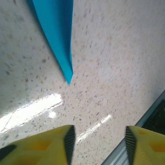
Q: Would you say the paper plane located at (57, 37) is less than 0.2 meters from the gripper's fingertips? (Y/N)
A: Y
